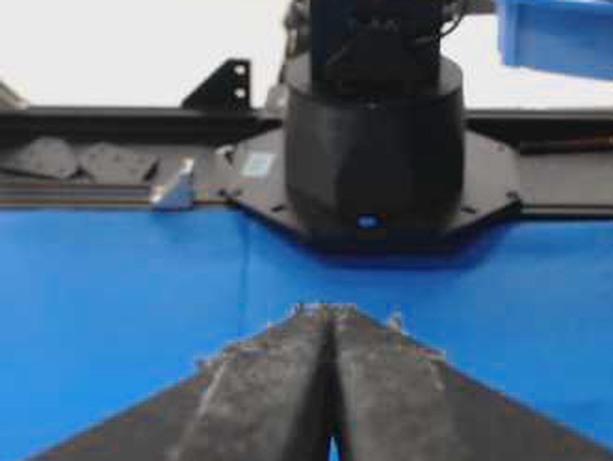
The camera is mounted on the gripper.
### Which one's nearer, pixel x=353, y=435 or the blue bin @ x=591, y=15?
pixel x=353, y=435

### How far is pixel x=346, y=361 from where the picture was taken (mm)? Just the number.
127

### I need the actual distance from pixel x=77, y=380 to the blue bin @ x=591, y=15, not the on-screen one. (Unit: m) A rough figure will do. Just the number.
0.63

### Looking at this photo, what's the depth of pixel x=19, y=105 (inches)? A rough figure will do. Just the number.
36

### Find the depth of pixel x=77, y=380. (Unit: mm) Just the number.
628

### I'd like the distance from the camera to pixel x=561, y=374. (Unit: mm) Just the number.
630

